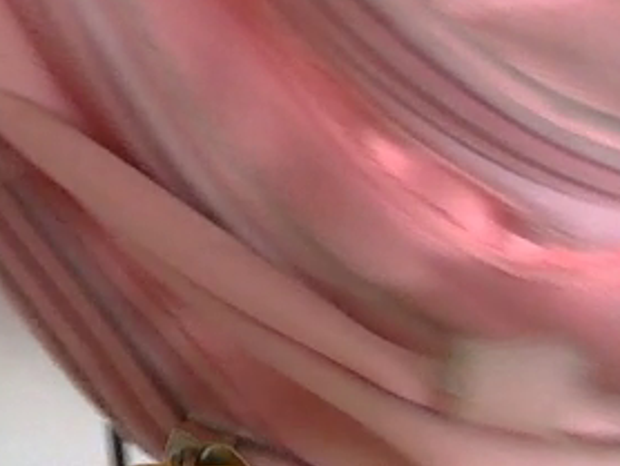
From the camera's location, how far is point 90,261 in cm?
10.5

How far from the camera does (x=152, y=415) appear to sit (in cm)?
10.7

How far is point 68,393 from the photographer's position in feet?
0.59

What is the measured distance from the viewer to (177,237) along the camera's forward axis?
0.10 m

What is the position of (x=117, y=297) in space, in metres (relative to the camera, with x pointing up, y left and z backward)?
(-0.008, 0.023, -0.105)

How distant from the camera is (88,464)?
180mm

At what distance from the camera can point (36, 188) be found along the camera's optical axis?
0.339ft

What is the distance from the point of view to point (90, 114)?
0.352ft

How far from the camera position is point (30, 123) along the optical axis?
101mm

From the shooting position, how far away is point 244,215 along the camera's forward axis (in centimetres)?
11.2

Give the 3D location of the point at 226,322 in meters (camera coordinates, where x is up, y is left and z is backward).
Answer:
(-0.011, 0.010, -0.107)
